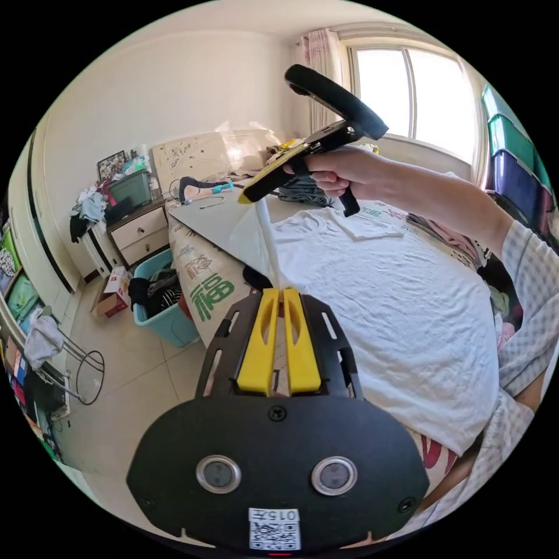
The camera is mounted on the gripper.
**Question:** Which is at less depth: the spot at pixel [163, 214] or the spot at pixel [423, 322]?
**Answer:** spot at pixel [423, 322]

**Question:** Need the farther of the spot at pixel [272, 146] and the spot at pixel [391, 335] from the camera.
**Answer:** spot at pixel [272, 146]

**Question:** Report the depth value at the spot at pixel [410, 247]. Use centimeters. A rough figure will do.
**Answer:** 41

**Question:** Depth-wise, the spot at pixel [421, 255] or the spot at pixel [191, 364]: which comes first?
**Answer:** spot at pixel [421, 255]

